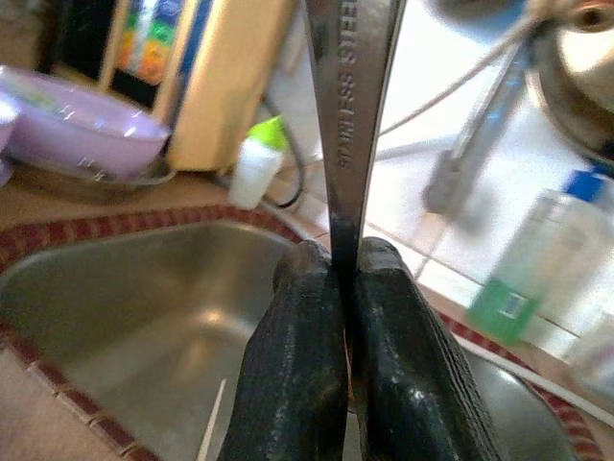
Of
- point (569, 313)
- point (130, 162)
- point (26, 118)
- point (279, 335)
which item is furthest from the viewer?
point (569, 313)

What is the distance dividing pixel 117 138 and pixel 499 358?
404 mm

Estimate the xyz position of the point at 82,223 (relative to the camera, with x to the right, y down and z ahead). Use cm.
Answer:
(-16.8, -0.1, 28.7)

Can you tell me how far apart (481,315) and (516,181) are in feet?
0.531

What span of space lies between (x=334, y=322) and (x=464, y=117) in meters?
0.458

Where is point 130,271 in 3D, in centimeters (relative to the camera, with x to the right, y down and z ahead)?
(-15.6, 4.1, 33.9)

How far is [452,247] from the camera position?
48.3cm

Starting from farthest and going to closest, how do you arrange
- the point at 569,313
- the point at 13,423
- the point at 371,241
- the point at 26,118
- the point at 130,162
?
the point at 569,313
the point at 130,162
the point at 26,118
the point at 13,423
the point at 371,241

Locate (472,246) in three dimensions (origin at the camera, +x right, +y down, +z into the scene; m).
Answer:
(0.204, 0.027, 0.475)

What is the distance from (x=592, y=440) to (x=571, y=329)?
0.165 metres

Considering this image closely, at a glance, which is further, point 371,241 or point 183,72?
point 183,72

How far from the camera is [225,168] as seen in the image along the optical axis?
53.1 cm

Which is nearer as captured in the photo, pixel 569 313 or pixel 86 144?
pixel 86 144

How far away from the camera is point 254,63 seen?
0.469 m

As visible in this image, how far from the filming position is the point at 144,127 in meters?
0.390

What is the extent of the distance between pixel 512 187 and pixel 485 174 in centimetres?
3.4

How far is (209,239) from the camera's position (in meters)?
0.429

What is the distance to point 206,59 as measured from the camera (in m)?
0.393

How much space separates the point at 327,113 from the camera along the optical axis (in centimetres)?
6.5

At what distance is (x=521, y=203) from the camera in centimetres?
45.1

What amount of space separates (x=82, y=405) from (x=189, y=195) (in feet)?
0.980

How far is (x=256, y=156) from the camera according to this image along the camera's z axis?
44.5 cm

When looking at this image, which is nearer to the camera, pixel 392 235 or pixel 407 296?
pixel 407 296
